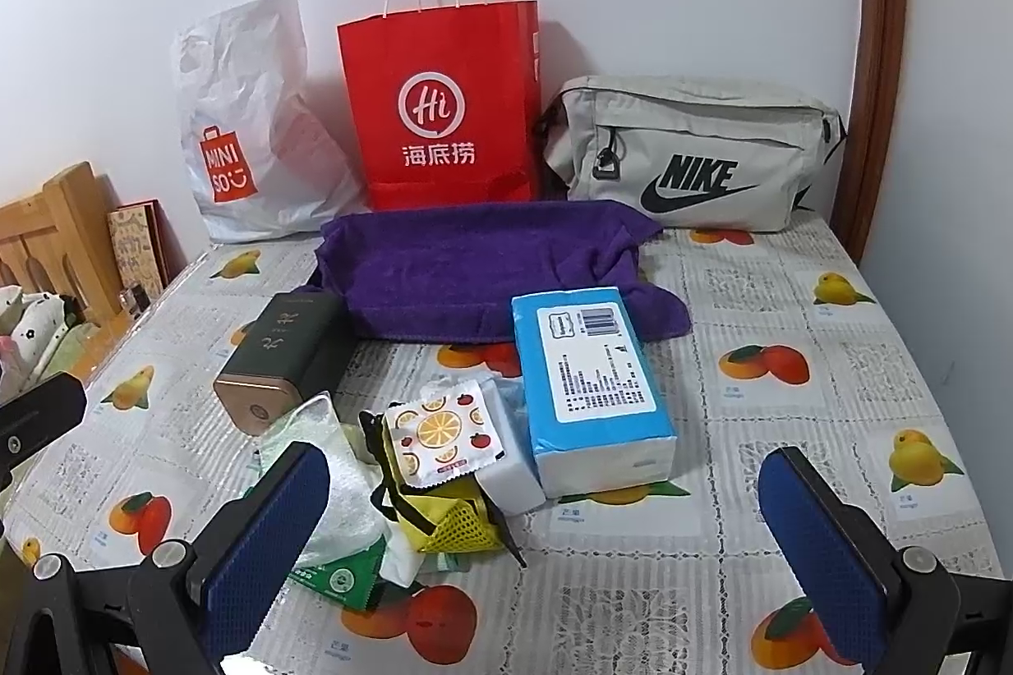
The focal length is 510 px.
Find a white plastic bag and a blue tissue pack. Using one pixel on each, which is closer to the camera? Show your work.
White plastic bag: at (267, 172), depth ~ 55.1 cm
Blue tissue pack: at (600, 424), depth ~ 30.5 cm
Comparison: 30.5 < 55.1
Answer: blue tissue pack
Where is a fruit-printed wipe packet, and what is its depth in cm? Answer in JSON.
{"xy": [444, 434], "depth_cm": 30.1}
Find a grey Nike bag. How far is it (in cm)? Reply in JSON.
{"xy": [682, 149], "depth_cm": 56.4}
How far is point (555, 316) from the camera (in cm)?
38.8
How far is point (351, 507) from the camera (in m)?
0.282
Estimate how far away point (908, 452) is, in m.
0.319
